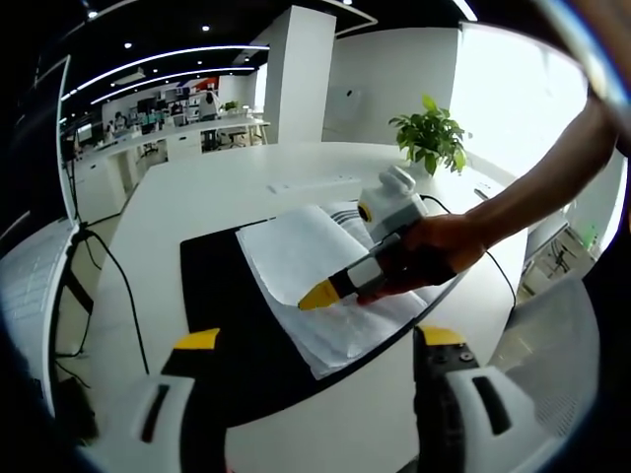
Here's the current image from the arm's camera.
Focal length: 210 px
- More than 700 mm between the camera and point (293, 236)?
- No
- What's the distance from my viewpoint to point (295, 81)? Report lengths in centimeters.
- Approx. 219.7 cm
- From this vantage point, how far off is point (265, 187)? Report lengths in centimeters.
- Approx. 54.4 cm
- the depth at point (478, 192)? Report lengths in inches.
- Approx. 31.5 in
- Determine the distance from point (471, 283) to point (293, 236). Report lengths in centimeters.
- Approx. 35.3 cm
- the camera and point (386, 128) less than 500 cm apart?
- Yes
